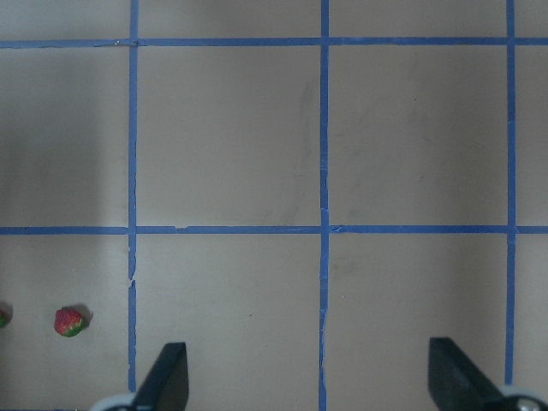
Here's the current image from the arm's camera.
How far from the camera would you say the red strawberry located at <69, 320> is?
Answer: approx. 19 inches
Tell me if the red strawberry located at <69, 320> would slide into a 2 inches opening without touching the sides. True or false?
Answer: true
